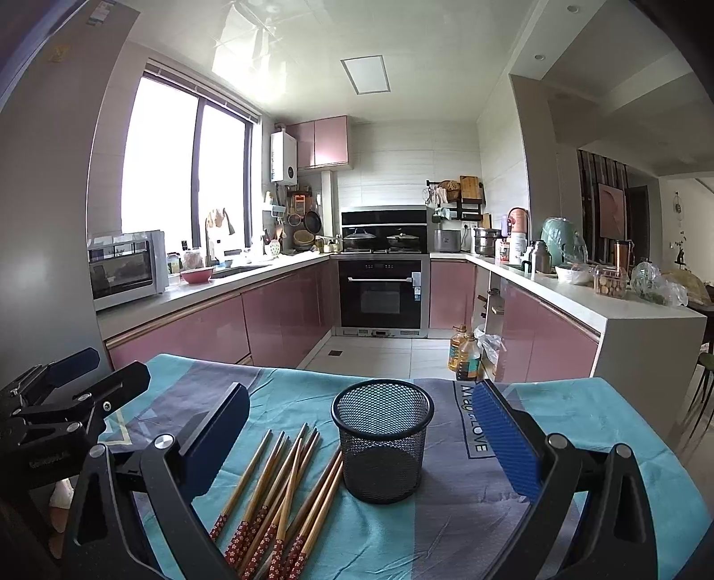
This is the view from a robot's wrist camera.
What's the length of the vector from pixel (x=384, y=129) to pixel (x=350, y=407)? I need it in cm.
302.8
What's the length of the vector from pixel (x=484, y=334) to pixel (x=353, y=391)? I need it in cm.
162.1
What's the length of the vector from pixel (x=184, y=387) to pixel (x=305, y=533)? I need it in cm.
34.8
Need depth of pixel (x=384, y=129) from the camera. I need it in cm.
248.2
What's the depth to pixel (x=484, y=334)? I need it in cm.
164.7
